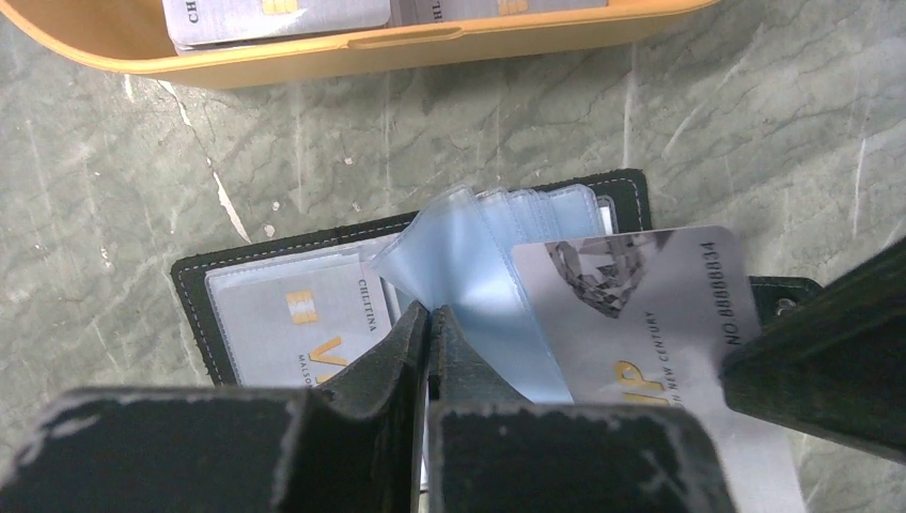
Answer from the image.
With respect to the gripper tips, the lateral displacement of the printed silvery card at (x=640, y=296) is 1.9 in right.
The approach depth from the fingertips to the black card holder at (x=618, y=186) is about 1.2 in.
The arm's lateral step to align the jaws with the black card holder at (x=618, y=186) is 2.3 in right.
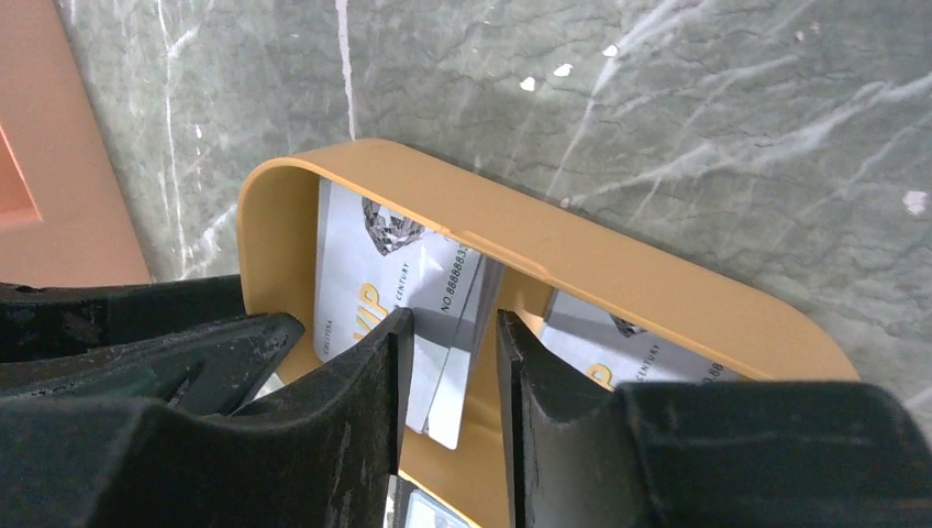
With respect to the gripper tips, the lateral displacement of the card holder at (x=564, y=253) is 1.1 in right.
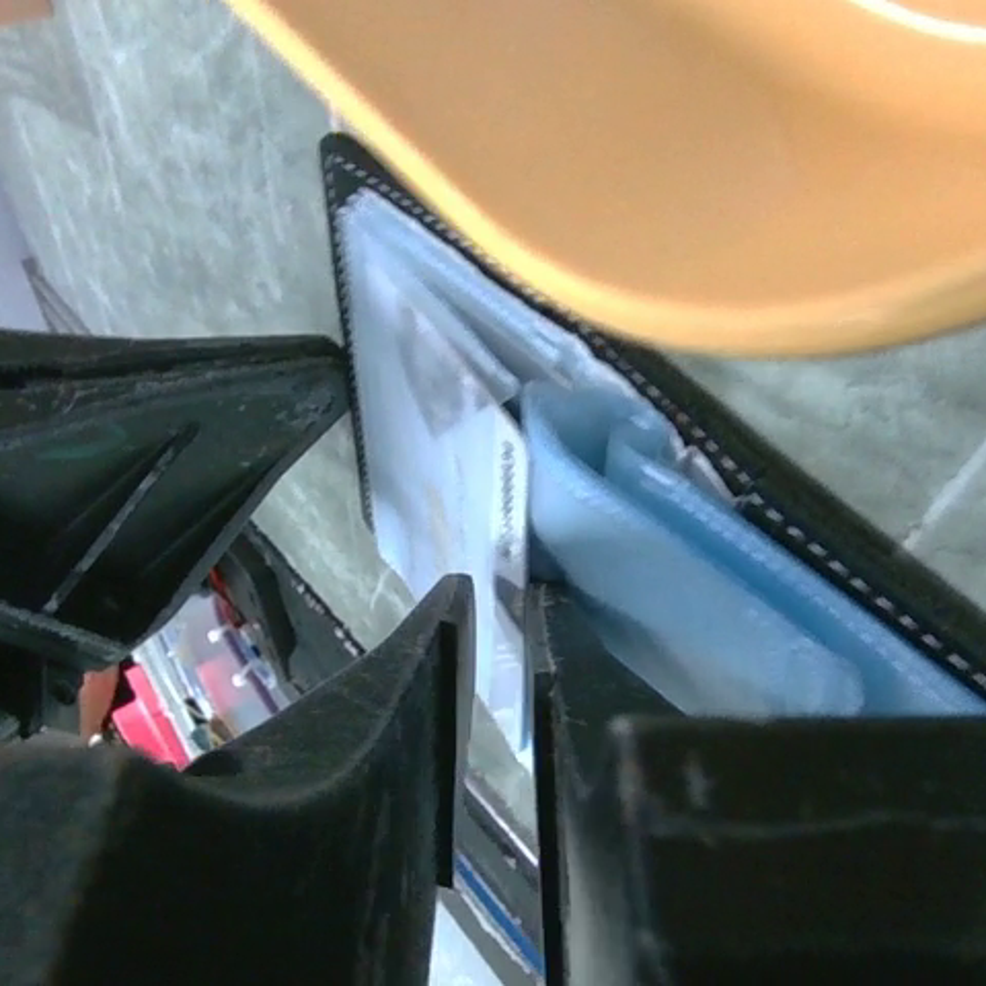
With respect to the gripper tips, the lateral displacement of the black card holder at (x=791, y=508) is 1.4 in right.
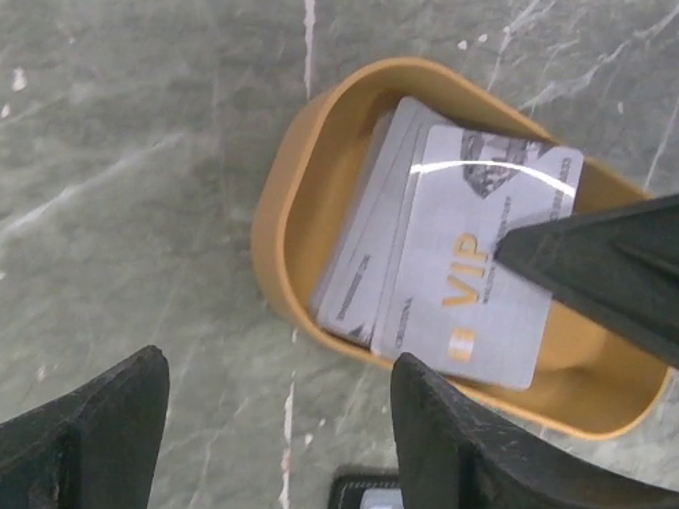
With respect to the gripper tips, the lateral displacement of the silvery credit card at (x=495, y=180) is 2.8 in right.
